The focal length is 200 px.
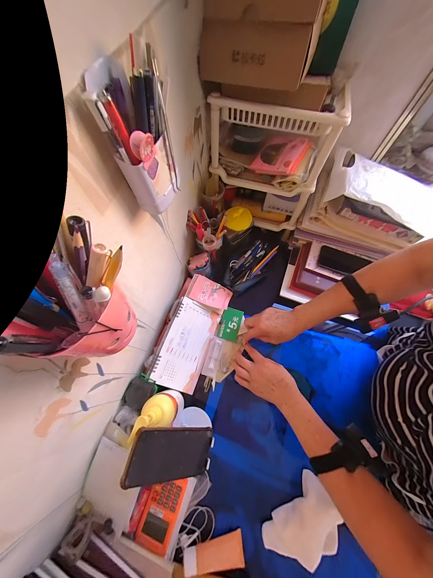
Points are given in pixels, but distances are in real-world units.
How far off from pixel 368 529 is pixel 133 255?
488 mm

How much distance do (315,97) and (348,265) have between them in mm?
473

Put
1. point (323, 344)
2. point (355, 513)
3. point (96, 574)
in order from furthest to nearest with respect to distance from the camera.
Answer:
point (323, 344), point (96, 574), point (355, 513)

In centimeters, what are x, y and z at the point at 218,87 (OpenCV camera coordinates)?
(0.3, -35.2, 34.8)

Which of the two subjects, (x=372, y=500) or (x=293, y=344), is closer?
(x=372, y=500)

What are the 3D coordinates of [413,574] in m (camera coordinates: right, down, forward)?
(0.202, 0.292, 0.203)

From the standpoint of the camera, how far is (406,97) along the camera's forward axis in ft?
1.355

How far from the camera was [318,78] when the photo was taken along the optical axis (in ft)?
1.101

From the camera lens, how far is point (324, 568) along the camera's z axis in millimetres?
393

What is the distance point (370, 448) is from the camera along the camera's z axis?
13.28 inches

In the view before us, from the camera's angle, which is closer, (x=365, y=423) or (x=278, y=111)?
(x=278, y=111)

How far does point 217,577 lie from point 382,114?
1.013 metres

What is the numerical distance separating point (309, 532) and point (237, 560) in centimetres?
15.7

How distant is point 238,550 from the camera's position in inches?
15.77

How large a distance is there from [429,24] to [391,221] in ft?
1.038

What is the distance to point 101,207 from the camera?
23.8 cm

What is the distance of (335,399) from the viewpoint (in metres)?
0.491

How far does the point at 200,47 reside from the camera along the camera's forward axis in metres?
0.311

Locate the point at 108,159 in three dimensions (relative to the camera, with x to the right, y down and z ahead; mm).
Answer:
(-124, -149, 228)

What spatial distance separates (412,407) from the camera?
293 mm

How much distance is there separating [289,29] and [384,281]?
0.385 metres

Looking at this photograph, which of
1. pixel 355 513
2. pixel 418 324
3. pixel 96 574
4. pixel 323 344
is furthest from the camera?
pixel 418 324

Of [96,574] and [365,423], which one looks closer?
[96,574]
